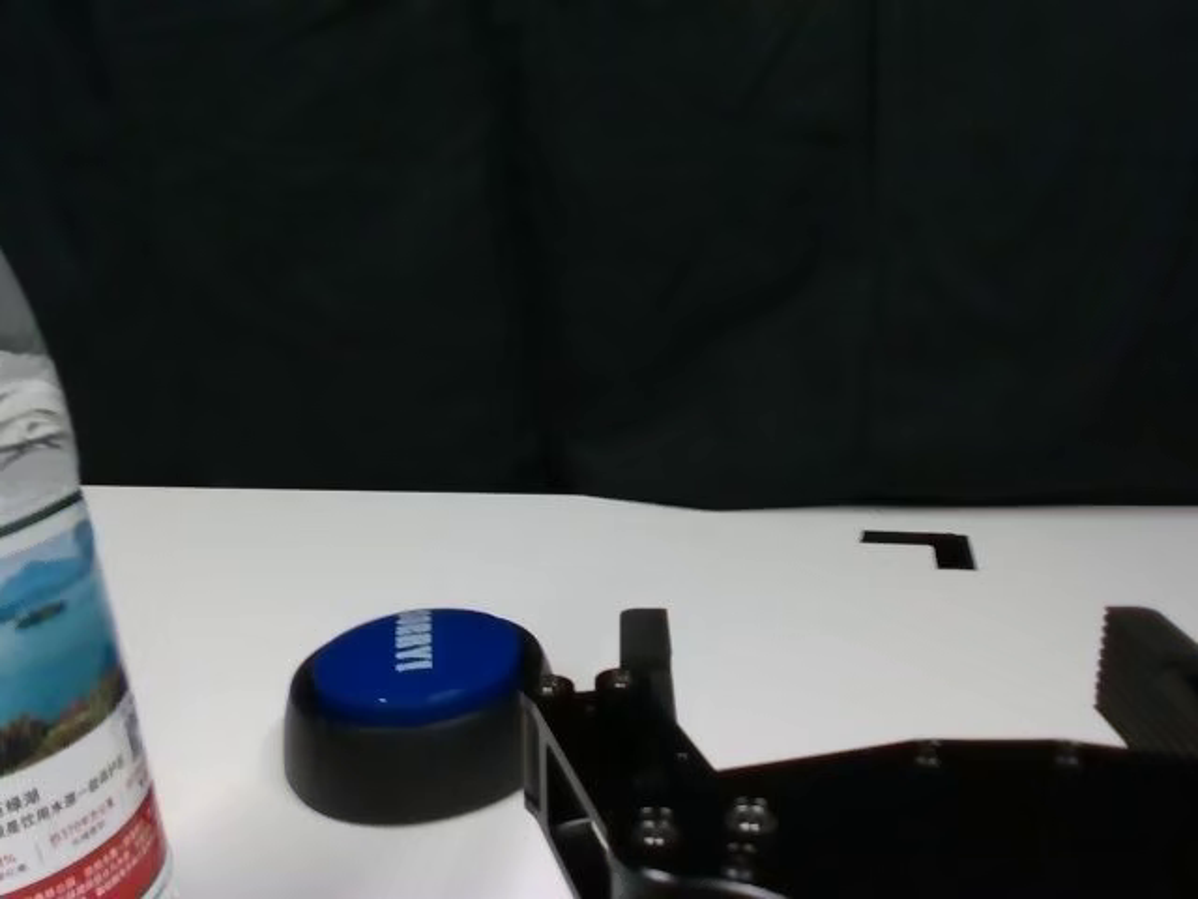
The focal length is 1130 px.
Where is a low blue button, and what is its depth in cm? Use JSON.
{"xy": [425, 665], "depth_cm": 33.6}
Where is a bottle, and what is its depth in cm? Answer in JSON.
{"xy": [81, 828], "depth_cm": 22.8}
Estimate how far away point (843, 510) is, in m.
0.55
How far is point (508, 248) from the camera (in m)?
0.57
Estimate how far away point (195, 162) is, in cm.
55.3
